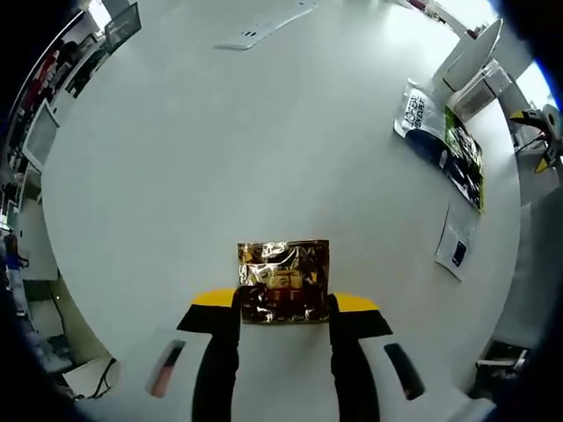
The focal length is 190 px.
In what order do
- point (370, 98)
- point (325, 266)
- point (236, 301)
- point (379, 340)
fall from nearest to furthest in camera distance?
point (379, 340) < point (236, 301) < point (325, 266) < point (370, 98)

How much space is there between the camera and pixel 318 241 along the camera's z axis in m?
0.123

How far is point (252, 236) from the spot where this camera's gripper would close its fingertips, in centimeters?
3.8

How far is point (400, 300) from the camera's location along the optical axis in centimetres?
11.8

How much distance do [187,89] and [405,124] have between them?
0.231 m

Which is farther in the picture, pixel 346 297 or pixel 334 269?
pixel 334 269

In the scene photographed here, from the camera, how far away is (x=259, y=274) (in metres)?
0.120

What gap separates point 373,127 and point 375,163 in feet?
0.124

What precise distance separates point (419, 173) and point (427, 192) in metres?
0.019

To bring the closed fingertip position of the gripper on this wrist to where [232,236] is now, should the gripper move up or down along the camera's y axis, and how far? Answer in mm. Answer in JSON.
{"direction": "up", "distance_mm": 32}

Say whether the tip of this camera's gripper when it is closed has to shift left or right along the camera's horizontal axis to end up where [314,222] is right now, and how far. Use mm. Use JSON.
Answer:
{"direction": "right", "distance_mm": 23}

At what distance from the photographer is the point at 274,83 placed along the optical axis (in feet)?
0.490

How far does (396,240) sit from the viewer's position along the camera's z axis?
0.126m

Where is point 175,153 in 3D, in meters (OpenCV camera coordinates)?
(-0.098, -0.051, 0.139)

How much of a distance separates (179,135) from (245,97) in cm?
7.2

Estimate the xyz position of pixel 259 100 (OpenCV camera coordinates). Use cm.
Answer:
(-2.3, -9.9, 14.6)

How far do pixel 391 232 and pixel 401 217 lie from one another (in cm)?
1.6

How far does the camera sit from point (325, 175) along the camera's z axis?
134 mm

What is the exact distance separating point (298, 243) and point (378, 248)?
6.2 cm

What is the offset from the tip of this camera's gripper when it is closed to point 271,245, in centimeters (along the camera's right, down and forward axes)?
(-0.7, -2.7, -0.1)

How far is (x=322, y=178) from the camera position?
13.4cm

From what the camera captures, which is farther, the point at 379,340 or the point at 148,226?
the point at 148,226

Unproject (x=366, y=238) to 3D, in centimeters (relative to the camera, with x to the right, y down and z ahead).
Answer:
(6.0, 2.1, 12.7)

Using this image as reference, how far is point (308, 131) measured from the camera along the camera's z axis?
0.140 meters

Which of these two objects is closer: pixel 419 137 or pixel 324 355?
pixel 324 355

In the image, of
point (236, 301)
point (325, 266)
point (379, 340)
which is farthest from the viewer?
point (325, 266)

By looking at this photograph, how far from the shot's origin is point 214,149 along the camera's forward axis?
139mm
